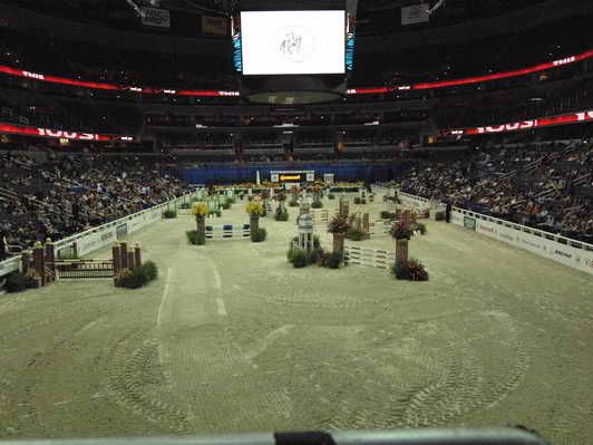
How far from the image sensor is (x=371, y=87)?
234 feet

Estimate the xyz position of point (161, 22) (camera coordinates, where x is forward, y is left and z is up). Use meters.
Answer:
(53.97, 17.38, 25.61)

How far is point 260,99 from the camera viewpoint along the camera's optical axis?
23.4m

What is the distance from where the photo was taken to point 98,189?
123 ft

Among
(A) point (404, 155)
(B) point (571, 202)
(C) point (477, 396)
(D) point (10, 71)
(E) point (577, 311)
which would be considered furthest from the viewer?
(A) point (404, 155)

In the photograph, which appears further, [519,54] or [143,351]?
[519,54]

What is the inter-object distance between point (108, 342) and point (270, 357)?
171 inches

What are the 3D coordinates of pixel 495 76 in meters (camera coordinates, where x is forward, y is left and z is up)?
(56.11, -26.66, 19.57)

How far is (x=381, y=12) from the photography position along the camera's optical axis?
212 feet

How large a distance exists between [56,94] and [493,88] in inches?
2214

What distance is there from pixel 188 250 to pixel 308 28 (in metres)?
13.2

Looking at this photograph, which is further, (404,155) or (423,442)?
(404,155)

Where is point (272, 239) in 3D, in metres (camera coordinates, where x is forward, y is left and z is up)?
(26.32, 1.50, -1.05)

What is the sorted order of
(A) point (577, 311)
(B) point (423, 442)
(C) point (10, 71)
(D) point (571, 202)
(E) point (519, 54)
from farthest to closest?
(E) point (519, 54)
(C) point (10, 71)
(D) point (571, 202)
(A) point (577, 311)
(B) point (423, 442)

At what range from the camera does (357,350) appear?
10289 millimetres

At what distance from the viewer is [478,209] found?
32.8 meters

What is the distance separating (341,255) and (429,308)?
20.2 feet

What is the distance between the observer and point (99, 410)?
777 cm

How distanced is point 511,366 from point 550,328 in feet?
10.4

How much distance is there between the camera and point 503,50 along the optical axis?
5913cm

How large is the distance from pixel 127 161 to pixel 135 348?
55.1 metres

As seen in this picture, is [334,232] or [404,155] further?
[404,155]

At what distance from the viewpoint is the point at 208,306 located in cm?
1380
